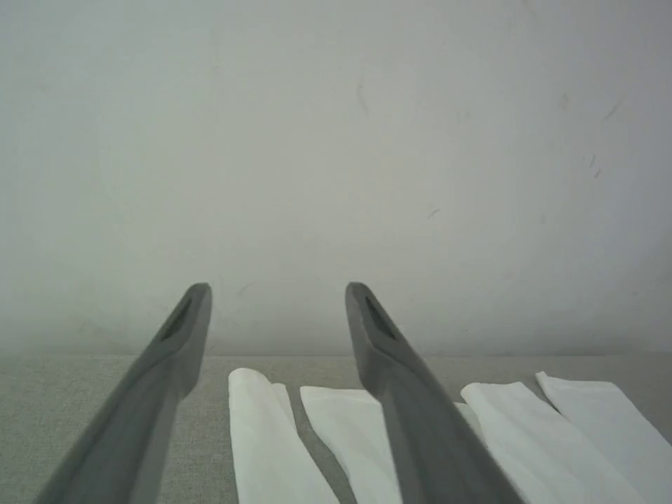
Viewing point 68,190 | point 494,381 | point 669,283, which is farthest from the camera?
point 669,283

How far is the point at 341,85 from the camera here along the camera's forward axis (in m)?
0.319

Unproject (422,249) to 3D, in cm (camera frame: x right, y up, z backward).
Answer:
(10.2, 0.3, -43.4)

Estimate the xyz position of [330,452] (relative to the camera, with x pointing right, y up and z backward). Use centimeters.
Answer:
(-0.5, -16.3, -28.3)

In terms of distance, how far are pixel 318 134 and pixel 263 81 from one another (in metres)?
0.070

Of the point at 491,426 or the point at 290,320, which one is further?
the point at 290,320

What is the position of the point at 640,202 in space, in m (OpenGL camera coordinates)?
(0.369, 0.060, -0.452)

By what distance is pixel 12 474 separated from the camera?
0.680 ft

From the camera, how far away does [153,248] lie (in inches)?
14.56

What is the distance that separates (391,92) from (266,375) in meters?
0.300

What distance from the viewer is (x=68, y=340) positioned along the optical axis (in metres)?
0.431

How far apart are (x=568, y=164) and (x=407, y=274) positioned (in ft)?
0.714

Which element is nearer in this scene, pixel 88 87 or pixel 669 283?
pixel 88 87

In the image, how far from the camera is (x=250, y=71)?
29.3 centimetres

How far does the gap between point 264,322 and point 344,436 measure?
0.211 meters

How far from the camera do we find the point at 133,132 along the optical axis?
291mm

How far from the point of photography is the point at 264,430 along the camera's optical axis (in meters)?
0.283

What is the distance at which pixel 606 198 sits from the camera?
444mm

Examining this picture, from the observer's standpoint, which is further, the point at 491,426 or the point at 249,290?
the point at 249,290

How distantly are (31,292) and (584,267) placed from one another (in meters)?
0.722

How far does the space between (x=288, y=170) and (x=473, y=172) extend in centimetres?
20.2

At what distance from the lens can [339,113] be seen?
1.082 feet

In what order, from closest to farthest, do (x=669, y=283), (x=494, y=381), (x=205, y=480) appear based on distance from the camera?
(x=205, y=480) < (x=494, y=381) < (x=669, y=283)
